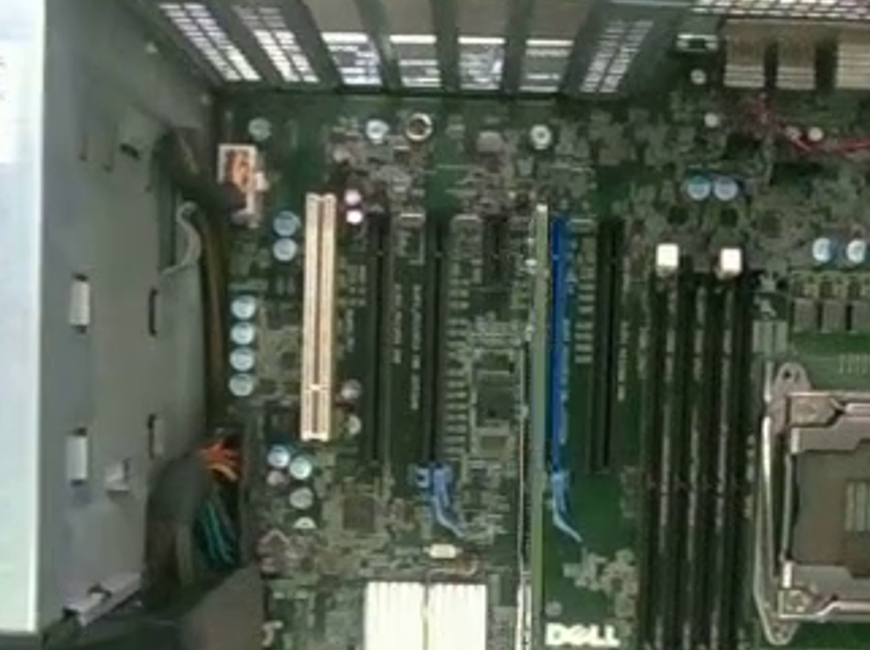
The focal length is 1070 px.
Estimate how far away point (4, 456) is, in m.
0.240
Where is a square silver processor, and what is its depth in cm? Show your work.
Pixel: (863, 537)
Opposite edges: (863, 620), (867, 393)
Apparent size = √((867 - 863)² + (620 - 393)²) = 227 px
Actual size ≈ 8.3 cm
Depth = focal length × actual size / apparent size = 1070 × 8.3 / 227 = 39.1 cm
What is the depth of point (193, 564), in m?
0.319
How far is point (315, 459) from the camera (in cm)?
38.6
